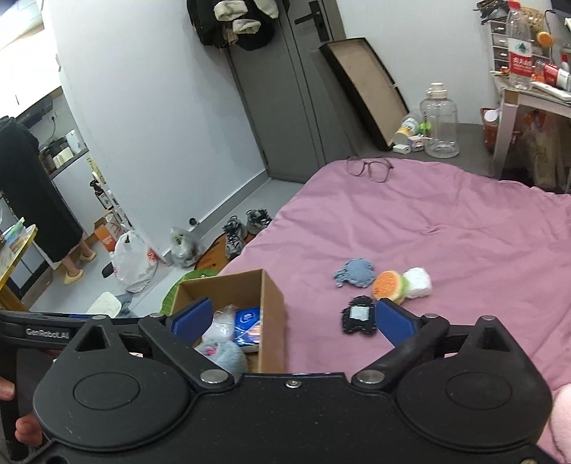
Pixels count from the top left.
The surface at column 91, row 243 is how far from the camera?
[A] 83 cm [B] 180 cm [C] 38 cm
[B]
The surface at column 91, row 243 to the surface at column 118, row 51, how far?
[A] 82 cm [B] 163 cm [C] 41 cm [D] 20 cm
[B]
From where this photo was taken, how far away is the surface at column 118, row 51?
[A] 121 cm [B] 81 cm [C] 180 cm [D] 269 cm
[B]
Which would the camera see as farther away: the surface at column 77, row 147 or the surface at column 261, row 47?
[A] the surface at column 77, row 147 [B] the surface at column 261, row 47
[A]
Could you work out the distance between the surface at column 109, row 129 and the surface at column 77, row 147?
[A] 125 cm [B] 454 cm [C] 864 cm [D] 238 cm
[A]
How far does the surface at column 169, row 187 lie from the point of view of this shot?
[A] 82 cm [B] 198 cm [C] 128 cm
[C]
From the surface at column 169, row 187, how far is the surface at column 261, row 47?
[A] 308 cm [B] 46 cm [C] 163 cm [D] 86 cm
[D]
